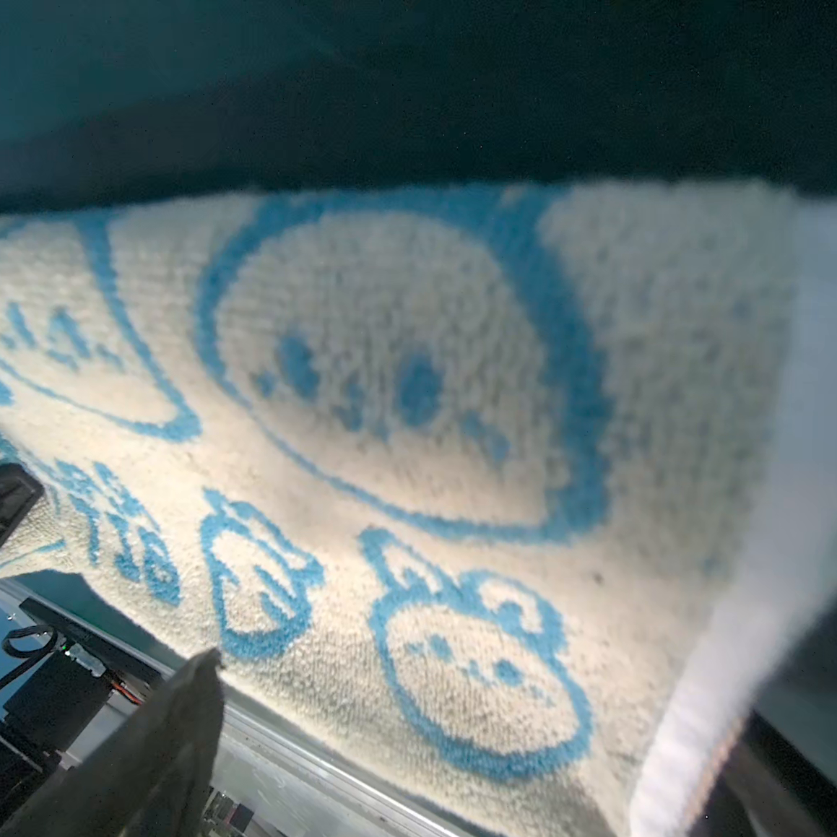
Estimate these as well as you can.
- Which direction along each gripper axis, and how far, to get the fingertips on the towel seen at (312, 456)?
- Left: 1.7 cm, up: 4.8 cm and forward: 0.2 cm.
